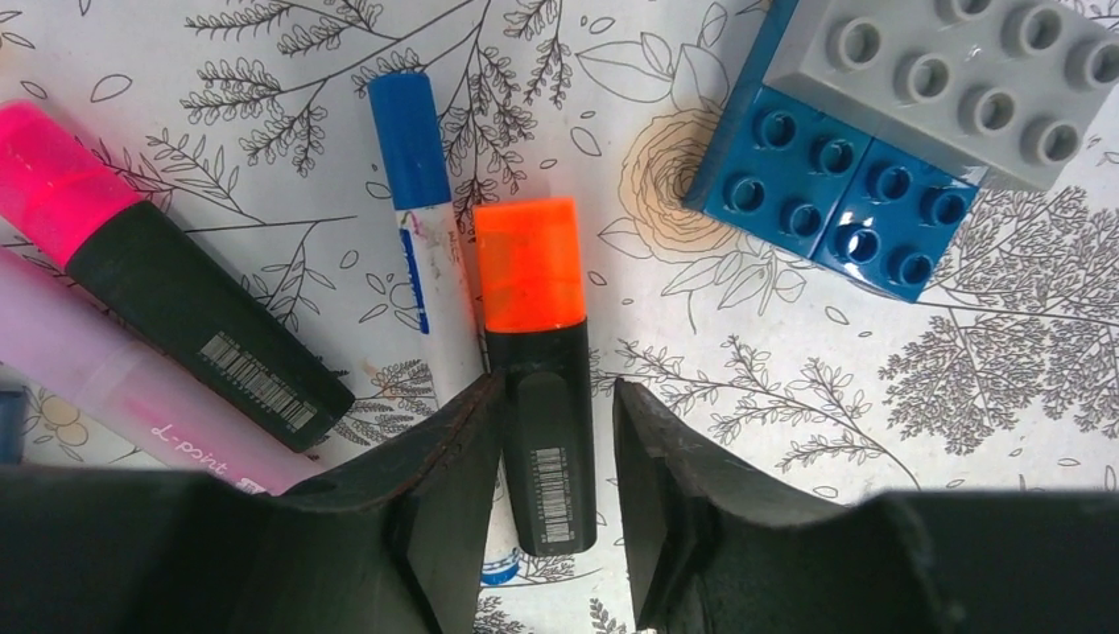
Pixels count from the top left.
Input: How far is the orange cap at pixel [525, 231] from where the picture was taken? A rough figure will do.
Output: The depth is 14 cm.
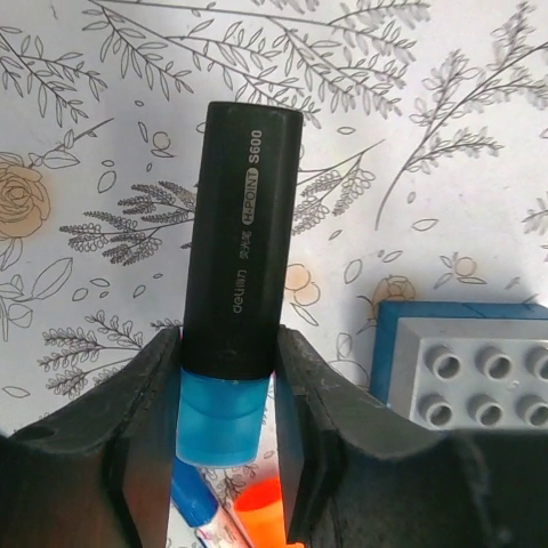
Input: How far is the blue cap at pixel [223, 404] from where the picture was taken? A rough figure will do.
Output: The depth is 14 cm.
